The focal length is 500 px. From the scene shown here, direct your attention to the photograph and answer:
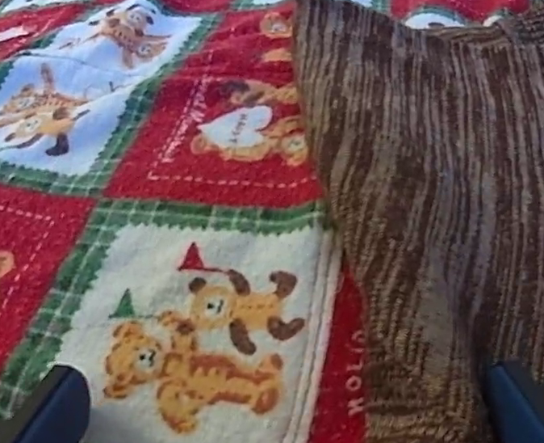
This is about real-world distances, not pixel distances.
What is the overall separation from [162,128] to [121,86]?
43 mm

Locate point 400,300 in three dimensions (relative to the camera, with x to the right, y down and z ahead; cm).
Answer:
(3.0, 1.8, 11.0)

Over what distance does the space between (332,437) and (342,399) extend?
0.034ft

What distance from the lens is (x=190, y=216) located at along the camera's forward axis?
157mm

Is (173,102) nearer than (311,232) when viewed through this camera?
No

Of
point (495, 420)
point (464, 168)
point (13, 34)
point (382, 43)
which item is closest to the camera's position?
point (495, 420)

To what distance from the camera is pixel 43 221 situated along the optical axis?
155mm

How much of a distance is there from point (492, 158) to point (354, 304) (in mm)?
67

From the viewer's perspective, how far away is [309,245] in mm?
147

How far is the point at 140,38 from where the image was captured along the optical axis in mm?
244

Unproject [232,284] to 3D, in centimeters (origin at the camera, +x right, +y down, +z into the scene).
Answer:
(-1.1, 1.8, 14.0)

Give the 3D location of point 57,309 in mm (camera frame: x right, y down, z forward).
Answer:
(-63, 25, 133)

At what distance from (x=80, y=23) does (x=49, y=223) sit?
0.144m

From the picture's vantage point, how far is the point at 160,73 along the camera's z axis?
0.212 metres

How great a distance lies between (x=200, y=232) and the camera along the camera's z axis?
153mm

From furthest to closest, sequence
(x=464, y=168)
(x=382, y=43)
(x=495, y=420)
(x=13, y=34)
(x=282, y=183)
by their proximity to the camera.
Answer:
(x=13, y=34) > (x=382, y=43) > (x=282, y=183) > (x=464, y=168) > (x=495, y=420)

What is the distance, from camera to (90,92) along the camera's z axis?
20.9 cm

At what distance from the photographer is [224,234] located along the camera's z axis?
0.497ft

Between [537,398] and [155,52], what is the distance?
0.734ft

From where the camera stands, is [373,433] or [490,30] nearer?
[373,433]

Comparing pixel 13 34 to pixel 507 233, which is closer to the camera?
pixel 507 233

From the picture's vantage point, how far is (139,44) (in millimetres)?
240

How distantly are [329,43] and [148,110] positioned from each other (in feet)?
0.260
